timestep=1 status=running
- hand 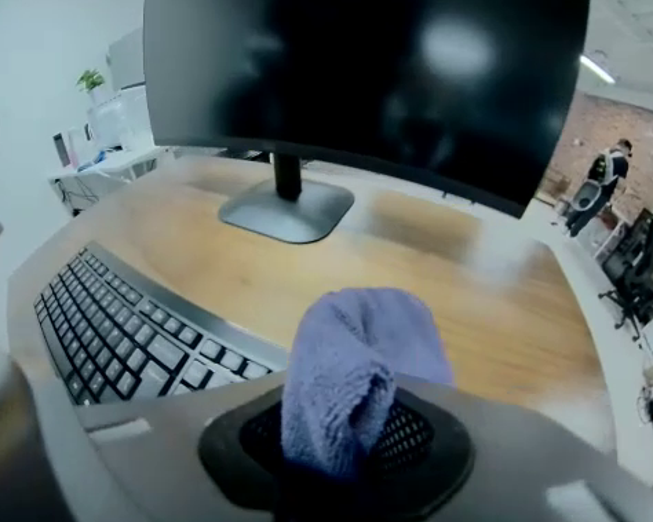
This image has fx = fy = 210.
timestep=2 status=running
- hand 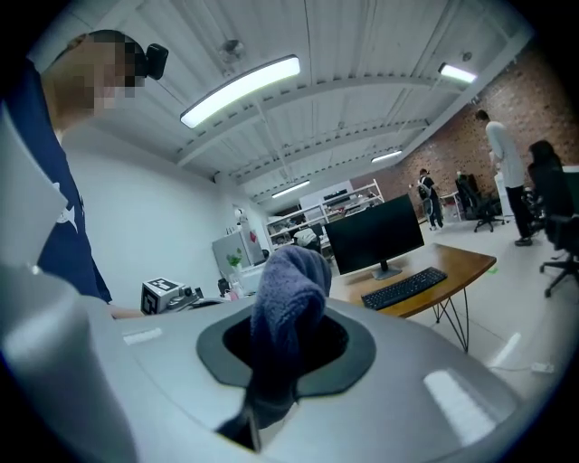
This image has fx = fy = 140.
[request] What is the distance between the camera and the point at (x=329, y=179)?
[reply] 172.1 in
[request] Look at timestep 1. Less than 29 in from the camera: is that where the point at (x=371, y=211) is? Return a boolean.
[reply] True
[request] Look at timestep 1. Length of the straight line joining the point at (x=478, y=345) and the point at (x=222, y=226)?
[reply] 13.5 in
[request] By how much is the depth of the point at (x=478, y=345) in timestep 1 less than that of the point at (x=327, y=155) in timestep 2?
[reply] 128.8 in
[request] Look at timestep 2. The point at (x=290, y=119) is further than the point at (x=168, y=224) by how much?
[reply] 21.8 in
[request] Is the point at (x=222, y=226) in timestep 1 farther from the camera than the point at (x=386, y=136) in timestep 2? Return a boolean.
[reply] False
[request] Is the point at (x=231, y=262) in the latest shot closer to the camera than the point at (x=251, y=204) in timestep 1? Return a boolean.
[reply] False
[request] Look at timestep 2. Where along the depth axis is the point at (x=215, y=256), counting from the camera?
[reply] 73.3 in
